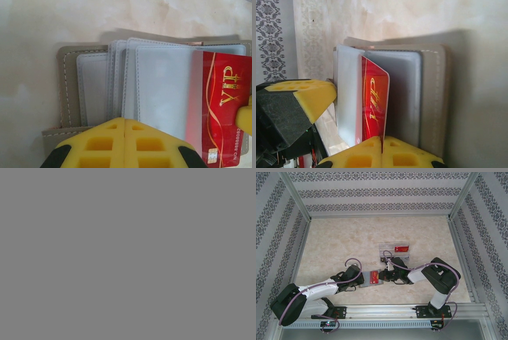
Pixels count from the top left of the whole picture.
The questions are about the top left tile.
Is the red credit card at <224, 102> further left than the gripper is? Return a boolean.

False

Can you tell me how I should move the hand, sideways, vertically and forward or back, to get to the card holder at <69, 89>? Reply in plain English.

About 3 cm to the left, 2 cm up and 0 cm forward.

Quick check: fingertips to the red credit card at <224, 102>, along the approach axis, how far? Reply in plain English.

The red credit card at <224, 102> is 3 cm ahead.

